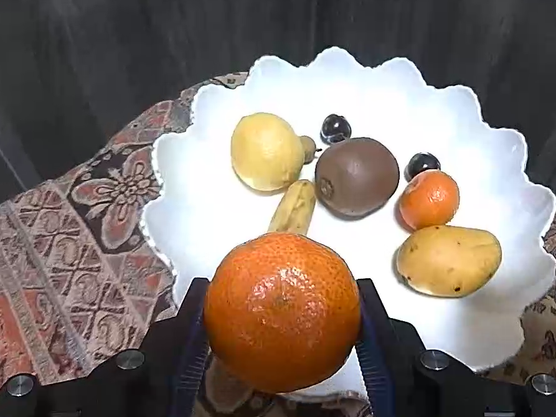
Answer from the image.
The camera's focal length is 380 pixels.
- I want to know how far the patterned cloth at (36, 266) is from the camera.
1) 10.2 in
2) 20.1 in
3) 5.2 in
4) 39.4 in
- 1
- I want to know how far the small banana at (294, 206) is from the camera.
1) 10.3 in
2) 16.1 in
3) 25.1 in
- 1
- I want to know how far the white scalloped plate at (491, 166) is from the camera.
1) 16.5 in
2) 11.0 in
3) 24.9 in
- 2
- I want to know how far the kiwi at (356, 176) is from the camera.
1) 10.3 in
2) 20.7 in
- 1
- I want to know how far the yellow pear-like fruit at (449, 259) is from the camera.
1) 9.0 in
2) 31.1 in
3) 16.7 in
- 1
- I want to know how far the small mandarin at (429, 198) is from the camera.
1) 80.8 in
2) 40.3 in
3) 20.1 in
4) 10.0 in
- 4
